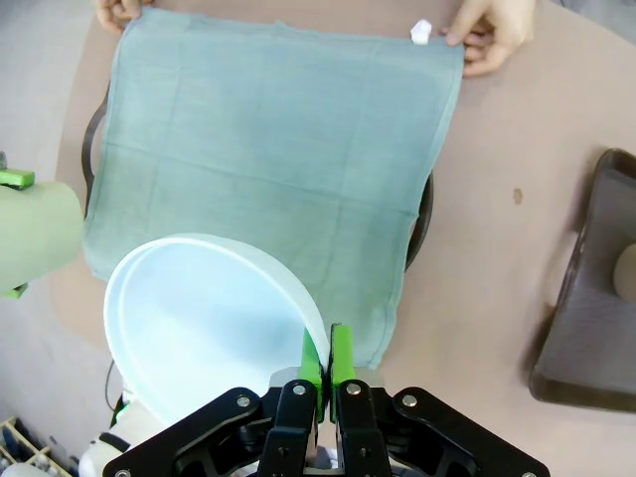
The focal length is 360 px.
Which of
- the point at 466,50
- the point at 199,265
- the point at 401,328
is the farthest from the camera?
the point at 401,328

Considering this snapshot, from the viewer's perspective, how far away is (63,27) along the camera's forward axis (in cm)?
130.6

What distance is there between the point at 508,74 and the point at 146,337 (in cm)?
37.2

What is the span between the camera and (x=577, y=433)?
1.035 ft

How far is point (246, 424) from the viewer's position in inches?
3.77

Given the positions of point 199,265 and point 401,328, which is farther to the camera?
point 401,328

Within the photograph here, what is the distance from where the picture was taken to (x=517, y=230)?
0.313 m

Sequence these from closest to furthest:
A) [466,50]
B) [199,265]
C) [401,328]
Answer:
[199,265] < [466,50] < [401,328]

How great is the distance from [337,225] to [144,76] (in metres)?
0.317

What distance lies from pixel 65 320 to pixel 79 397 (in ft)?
5.828

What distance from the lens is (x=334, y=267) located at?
1.223 ft

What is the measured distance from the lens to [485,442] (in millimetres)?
82

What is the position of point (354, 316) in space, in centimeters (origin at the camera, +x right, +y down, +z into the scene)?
(4.6, 6.9, 36.9)

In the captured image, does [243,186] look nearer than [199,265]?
No

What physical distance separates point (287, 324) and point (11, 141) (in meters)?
2.312

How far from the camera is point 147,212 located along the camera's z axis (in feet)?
1.396

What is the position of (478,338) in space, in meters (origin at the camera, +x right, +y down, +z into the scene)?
(0.176, 0.092, 0.343)

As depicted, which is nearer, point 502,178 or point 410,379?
point 502,178

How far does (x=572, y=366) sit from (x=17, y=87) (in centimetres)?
257.5

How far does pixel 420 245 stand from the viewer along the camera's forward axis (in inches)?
13.64

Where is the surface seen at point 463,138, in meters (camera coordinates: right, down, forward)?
(0.147, -0.107, 0.315)

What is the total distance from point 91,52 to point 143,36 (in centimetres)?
13.2

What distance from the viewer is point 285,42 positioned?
33.8 cm
